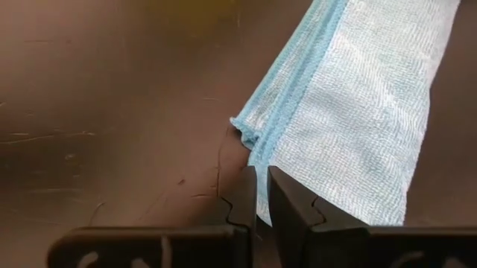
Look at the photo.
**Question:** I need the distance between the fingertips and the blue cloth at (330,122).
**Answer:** roughly 3.0 inches

